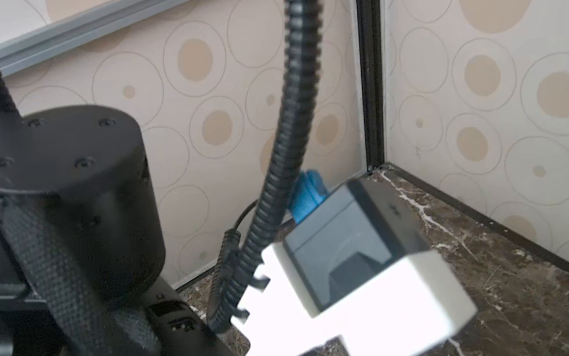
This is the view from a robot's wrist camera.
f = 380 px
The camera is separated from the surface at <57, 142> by 13.6 cm.
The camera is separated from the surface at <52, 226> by 11.6 cm.
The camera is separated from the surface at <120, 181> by 12.9 cm.
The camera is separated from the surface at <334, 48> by 75.2 cm.
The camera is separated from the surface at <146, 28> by 55.9 cm.
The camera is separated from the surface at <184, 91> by 62.0 cm.
